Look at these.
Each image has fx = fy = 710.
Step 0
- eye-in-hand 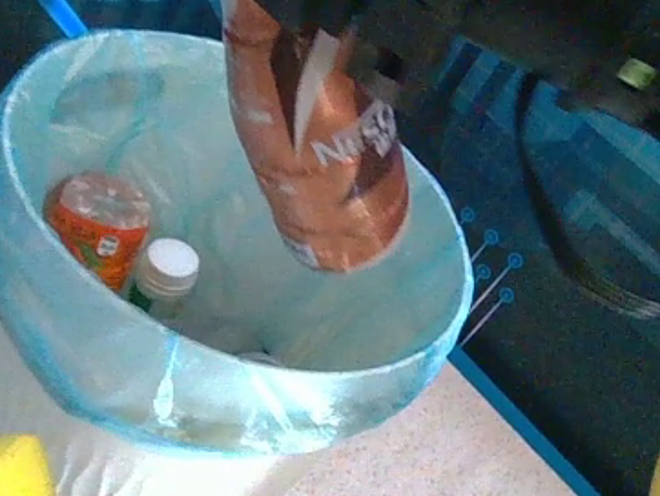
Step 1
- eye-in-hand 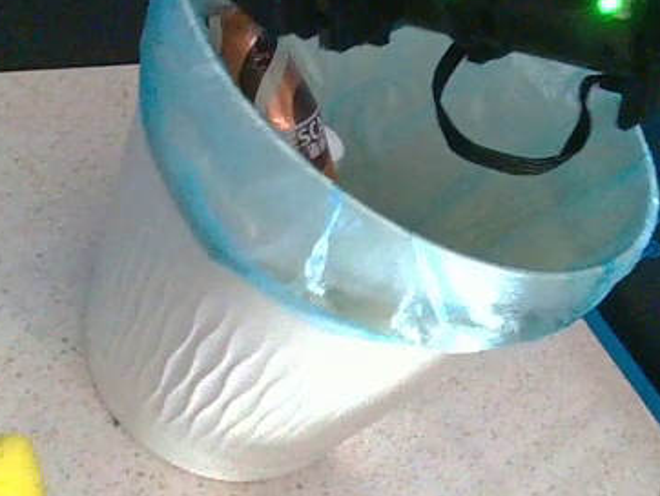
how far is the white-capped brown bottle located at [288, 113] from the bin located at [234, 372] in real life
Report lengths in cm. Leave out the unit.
13.3
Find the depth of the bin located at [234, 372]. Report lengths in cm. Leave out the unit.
35.5
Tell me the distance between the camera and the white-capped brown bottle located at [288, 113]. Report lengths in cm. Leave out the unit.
36.1
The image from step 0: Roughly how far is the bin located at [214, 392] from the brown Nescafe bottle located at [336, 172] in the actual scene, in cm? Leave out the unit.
11.0
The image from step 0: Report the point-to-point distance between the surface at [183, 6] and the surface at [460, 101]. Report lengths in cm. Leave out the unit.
30.7
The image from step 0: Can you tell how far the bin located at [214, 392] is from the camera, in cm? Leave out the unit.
28.9
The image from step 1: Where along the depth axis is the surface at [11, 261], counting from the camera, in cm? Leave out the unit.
50.6
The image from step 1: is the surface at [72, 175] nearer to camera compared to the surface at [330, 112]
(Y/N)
N.
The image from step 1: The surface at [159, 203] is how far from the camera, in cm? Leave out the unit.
32.2
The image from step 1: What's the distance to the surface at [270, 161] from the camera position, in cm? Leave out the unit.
25.1
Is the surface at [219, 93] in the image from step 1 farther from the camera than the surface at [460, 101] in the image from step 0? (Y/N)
N.
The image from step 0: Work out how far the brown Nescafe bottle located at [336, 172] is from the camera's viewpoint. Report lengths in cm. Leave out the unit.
23.6
